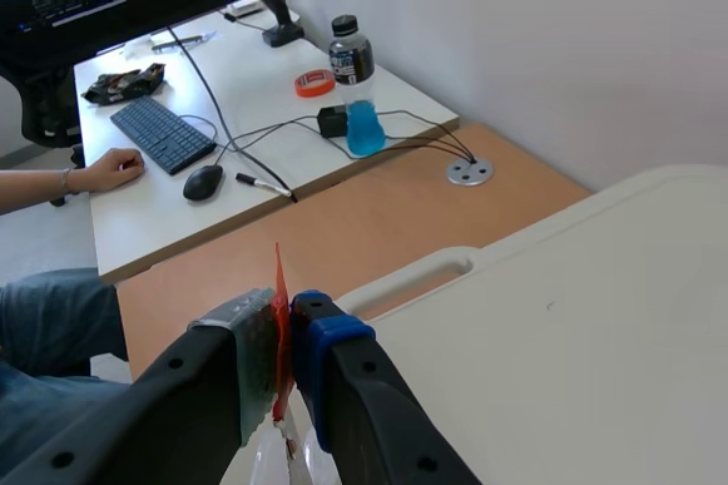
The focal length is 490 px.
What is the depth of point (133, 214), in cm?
91.7
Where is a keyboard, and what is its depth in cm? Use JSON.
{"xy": [172, 143], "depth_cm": 104.5}
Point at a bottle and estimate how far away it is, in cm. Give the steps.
Location: (350, 49)
Endpoints: (338, 88), (373, 81)
Apparent size = sqrt((373 - 338)**2 + (88 - 81)**2) = 36 px
Real size ~ 5.8 cm
Distance = focal length * real size / apparent size = 490 * 5.8 / 36 = 78.9 cm
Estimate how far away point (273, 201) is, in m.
0.851
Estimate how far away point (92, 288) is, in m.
1.113
